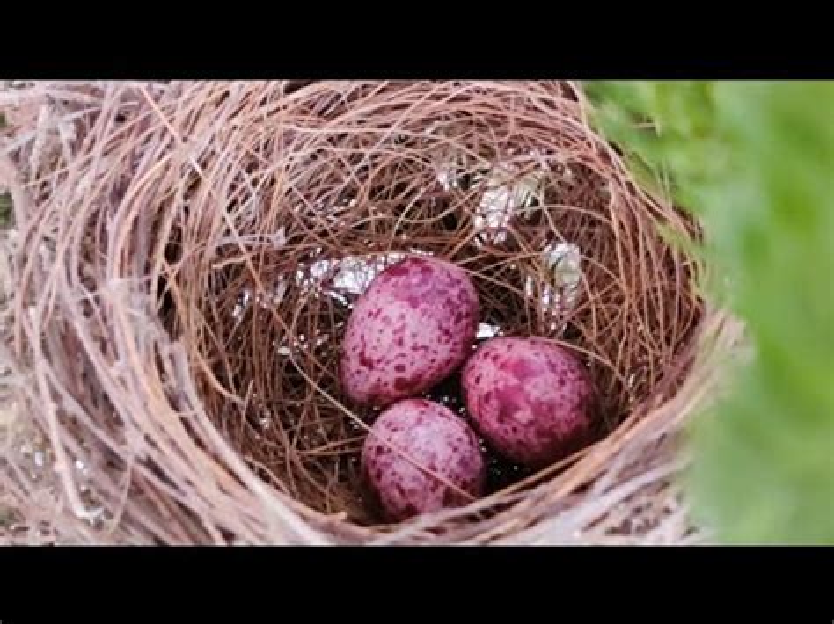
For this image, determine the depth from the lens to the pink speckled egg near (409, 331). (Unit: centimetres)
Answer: About 23.2 cm from the camera.
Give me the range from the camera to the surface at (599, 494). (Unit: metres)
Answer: 0.192 m from the camera.
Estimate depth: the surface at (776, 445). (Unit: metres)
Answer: 0.149 m.
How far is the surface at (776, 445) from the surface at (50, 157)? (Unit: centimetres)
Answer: Somewhere around 9.4 cm.
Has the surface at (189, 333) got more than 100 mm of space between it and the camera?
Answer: Yes
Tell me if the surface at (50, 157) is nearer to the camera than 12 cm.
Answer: No
